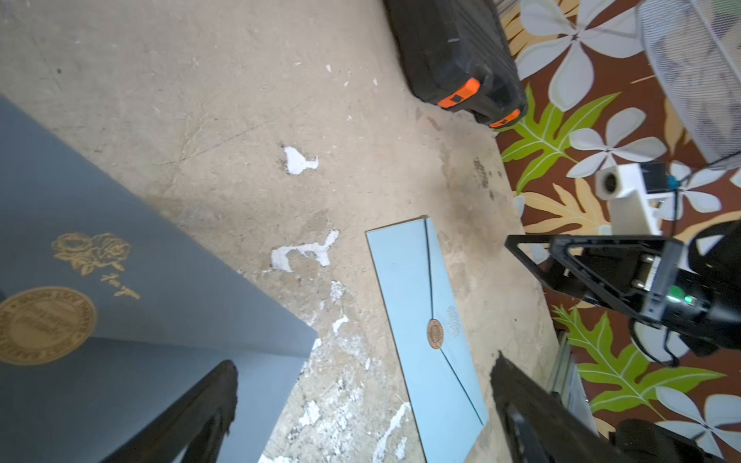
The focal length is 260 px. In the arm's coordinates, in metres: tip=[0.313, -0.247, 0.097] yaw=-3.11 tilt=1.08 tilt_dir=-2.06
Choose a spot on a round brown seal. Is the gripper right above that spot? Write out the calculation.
Round brown seal: pixel (436, 335)
Where the gripper would land: (270, 364)
Gap right in the image ≈ 0.174 m
Gap up in the image ≈ 0.018 m
Image right, in the arm's axes = (cos(yaw), sin(yaw)) = (cos(-3.11), sin(-3.11)) = (-1.000, -0.032)
Image up, in the arm's axes = (-sin(yaw), cos(yaw)) = (0.032, -1.000)
Move = gap right × image right + gap up × image up = 0.174 × (-1.000, -0.032) + 0.018 × (0.032, -1.000) = (-0.173, -0.024) m
Goal = tip + move = (0.313, -0.247) + (-0.173, -0.024) = (0.140, -0.271) m
Distance to move = √((-0.173)² + (-0.024)²) = 0.175 m
Lined up (within 0.02 m)? 0.175 ≥ 0.02, so no
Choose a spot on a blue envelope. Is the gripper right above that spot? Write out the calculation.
Blue envelope: pixel (446, 397)
Where the gripper would land: (270, 364)
Gap right in the image ≈ 0.185 m
Gap up in the image ≈ -0.036 m
Image right, in the arm's axes = (cos(yaw), sin(yaw)) = (cos(-3.11), sin(-3.11)) = (-1.000, -0.032)
Image up, in the arm's axes = (-sin(yaw), cos(yaw)) = (0.032, -1.000)
Move = gap right × image right + gap up × image up = 0.185 × (-1.000, -0.032) + (-0.036) × (0.032, -1.000) = (-0.186, 0.030) m
Goal = tip + move = (0.313, -0.247) + (-0.186, 0.030) = (0.127, -0.217) m
Distance to move = √((-0.186)² + 0.030²) = 0.188 m
Lined up (within 0.02 m)? 0.188 ≥ 0.02, so no
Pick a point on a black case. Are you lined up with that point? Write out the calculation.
Black case: pixel (454, 47)
Where the gripper would land: (270, 364)
Gap right in the image ≈ 0.144 m
Gap up in the image ≈ 0.315 m
Image right, in the arm's axes = (cos(yaw), sin(yaw)) = (cos(-3.11), sin(-3.11)) = (-1.000, -0.032)
Image up, in the arm's axes = (-sin(yaw), cos(yaw)) = (0.032, -1.000)
Move = gap right × image right + gap up × image up = 0.144 × (-1.000, -0.032) + 0.315 × (0.032, -1.000) = (-0.134, -0.320) m
Goal = tip + move = (0.313, -0.247) + (-0.134, -0.320) = (0.179, -0.567) m
Distance to move = √((-0.134)² + (-0.320)²) = 0.347 m
Lined up (within 0.02 m)? 0.347 ≥ 0.02, so no
